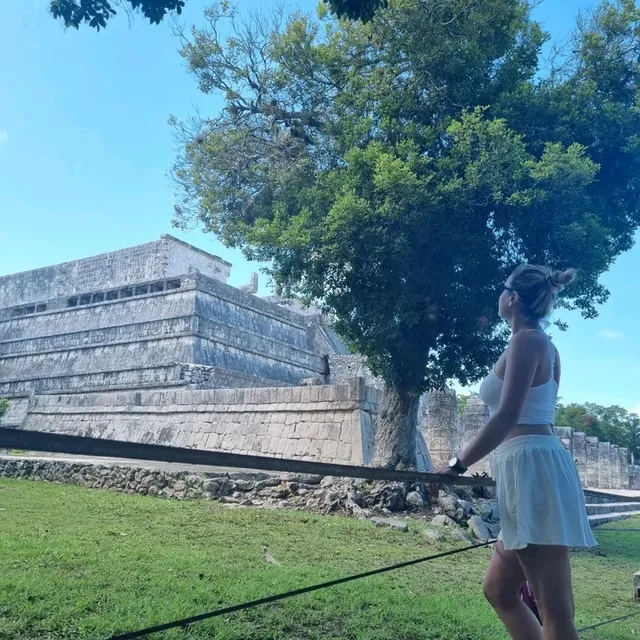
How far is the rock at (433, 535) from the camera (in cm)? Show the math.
Edge pixels: (424, 530), (443, 541)
Physical span ≈ 28.9 cm
Apparent span = √((443 - 424)² + (541 - 530)²) = 22 px
Focal length ≈ 620 px
Distance from the camera = focal length · physical span / apparent span = 620 · 28.9 / 22 = 814.5 cm
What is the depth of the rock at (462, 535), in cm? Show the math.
Edge pixels: (454, 528), (471, 544)
Physical span ≈ 32.1 cm
Apparent span = √((471 - 454)² + (544 - 528)²) = 23 px
Distance from the camera = focal length · physical span / apparent span = 620 · 32.1 / 23 = 865.3 cm
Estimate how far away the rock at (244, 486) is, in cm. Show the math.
Edge pixels: (233, 483), (254, 487)
Physical span ≈ 36.8 cm
Apparent span = √((254 - 233)² + (487 - 483)²) = 21 px
Distance from the camera = focal length · physical span / apparent span = 620 · 36.8 / 21 = 1086.5 cm
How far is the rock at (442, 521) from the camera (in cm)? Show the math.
Edge pixels: (431, 521), (457, 523)
Physical span ≈ 38.0 cm
Apparent span = √((457 - 431)² + (523 - 521)²) = 26 px
Distance from the camera = focal length · physical span / apparent span = 620 · 38.0 / 26 = 906.2 cm
